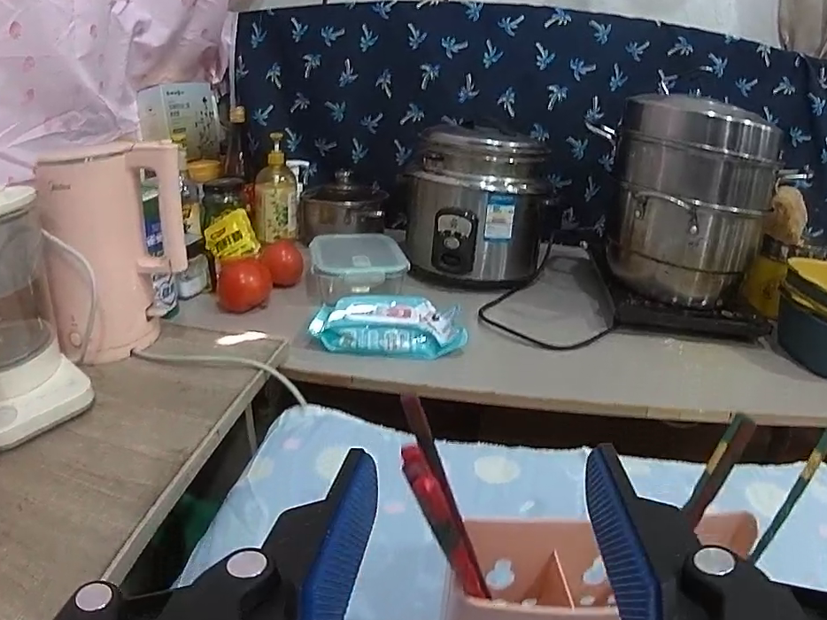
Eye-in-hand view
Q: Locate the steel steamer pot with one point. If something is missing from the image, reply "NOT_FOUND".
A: (699, 197)
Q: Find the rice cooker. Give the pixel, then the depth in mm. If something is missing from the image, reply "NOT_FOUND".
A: (478, 215), 864 mm
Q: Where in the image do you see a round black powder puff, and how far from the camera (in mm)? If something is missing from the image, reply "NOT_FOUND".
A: NOT_FOUND
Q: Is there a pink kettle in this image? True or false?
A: true
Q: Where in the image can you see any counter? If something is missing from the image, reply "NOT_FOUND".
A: (655, 379)
